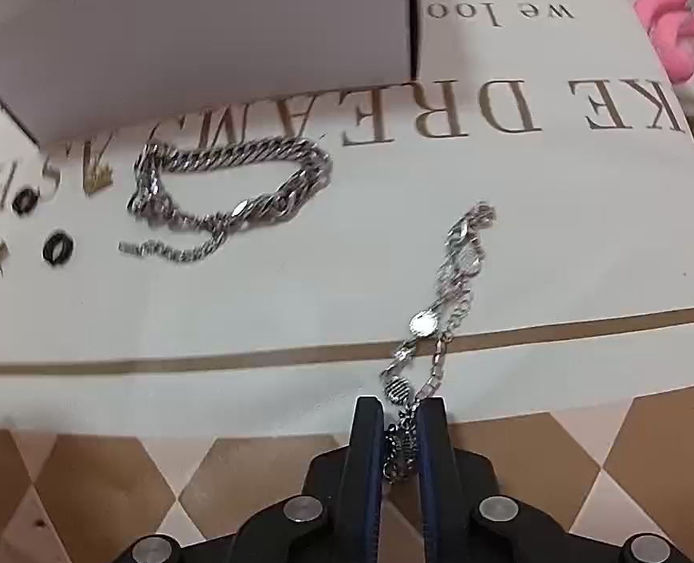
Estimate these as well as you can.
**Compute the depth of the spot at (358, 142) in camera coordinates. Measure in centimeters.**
~16.9 cm

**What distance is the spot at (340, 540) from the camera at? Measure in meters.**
~0.076 m

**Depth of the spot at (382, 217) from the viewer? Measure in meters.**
~0.155 m

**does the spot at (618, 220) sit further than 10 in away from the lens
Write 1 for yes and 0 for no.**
0

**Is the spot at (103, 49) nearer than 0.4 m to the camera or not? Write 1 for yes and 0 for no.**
1

